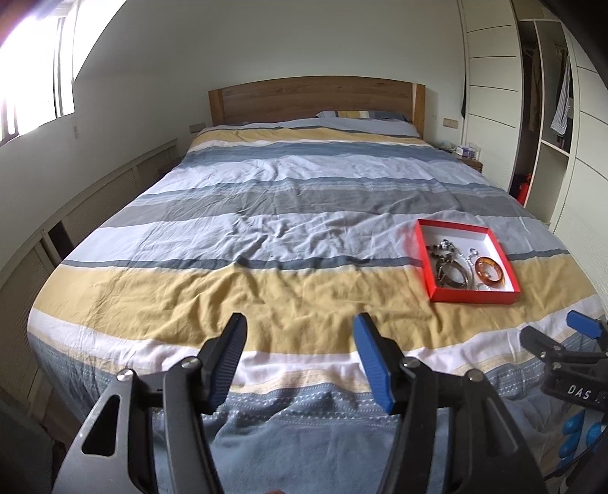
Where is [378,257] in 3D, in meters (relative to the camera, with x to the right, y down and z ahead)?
(0.150, 0.002, 0.435)

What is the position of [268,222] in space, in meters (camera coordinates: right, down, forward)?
(-0.077, -0.081, 0.552)

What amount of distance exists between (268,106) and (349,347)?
194.0 centimetres

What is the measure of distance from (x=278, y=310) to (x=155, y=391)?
288 mm

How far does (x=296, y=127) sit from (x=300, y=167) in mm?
764

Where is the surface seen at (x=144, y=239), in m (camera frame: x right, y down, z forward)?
(-0.413, -0.044, 0.519)

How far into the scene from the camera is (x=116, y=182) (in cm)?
118.2

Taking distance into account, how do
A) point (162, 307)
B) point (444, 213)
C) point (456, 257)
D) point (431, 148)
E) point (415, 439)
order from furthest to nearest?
1. point (431, 148)
2. point (444, 213)
3. point (456, 257)
4. point (162, 307)
5. point (415, 439)

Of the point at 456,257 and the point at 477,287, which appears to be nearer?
the point at 477,287

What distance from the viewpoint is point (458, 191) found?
67.1 cm

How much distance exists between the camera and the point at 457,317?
30.9cm

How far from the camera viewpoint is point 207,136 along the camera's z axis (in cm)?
139.7

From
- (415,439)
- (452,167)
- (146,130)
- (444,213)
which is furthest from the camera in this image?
(146,130)

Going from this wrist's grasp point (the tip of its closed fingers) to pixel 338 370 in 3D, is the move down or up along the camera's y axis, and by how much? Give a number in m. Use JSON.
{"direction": "down", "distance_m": 0.102}

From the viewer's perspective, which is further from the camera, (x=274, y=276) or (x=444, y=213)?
(x=444, y=213)

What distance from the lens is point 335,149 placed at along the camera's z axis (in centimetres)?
112.4

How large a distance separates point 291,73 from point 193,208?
5.274 ft

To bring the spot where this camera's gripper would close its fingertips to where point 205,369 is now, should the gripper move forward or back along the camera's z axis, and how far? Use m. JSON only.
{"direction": "back", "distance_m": 0.060}

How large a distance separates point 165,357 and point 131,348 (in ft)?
0.257

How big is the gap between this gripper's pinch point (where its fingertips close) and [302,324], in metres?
0.195

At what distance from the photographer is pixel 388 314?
323 mm

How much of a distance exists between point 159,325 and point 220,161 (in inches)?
39.46

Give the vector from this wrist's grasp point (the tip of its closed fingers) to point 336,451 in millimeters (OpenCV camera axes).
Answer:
(32, 139, 22)

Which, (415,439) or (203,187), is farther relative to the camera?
(203,187)

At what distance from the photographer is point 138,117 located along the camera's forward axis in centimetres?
125.5

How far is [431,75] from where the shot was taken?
135.1 centimetres

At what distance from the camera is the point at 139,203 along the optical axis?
0.744m
